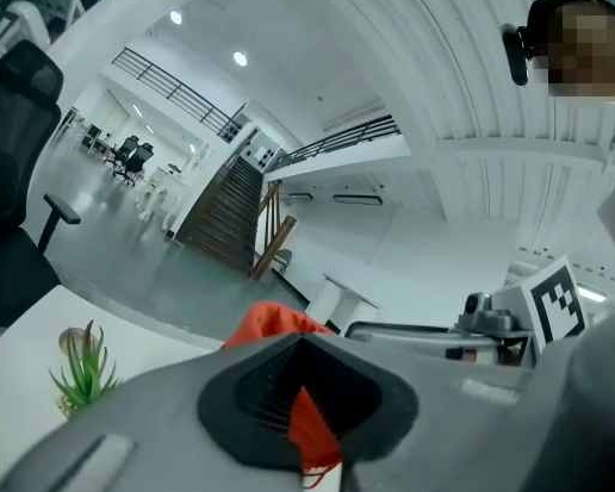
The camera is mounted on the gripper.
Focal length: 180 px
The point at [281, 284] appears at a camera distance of 378 cm.
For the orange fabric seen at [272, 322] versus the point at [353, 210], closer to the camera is the orange fabric seen at [272, 322].
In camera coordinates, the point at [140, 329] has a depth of 22 cm.
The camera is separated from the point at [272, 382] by 8 cm.
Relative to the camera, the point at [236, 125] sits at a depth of 469 cm.
